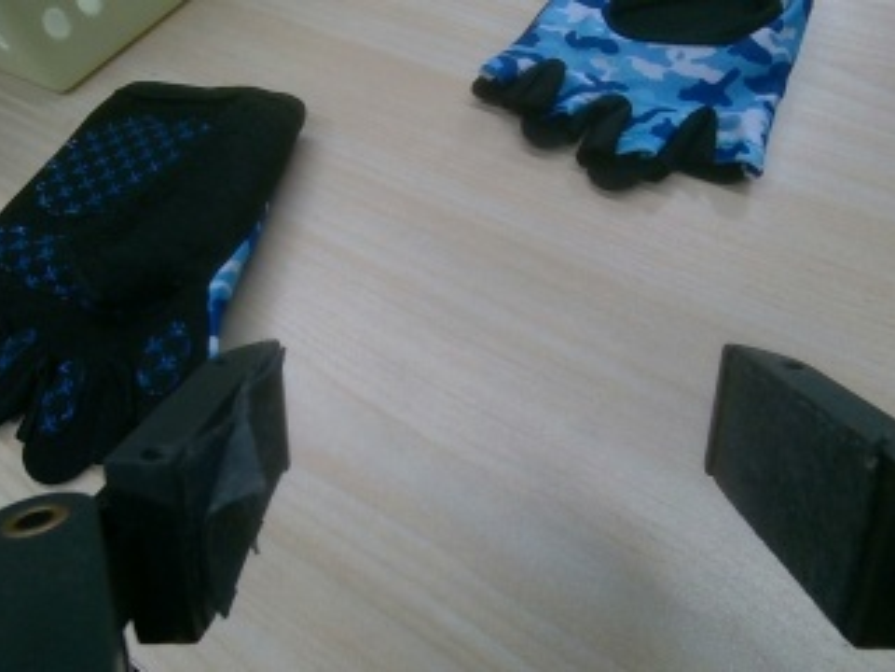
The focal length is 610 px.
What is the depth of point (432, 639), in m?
0.118
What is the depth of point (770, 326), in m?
0.150
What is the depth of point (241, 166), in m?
0.173
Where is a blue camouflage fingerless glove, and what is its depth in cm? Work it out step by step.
Position in the image: (664, 85)
Opposite edges: (476, 95), (781, 95)
Size in pixels = 781 - 476 = 305 px
Real size ≈ 9.2 cm
Distance from the camera = focal length × real size / size in pixels = 610 × 9.2 / 305 = 18.4 cm
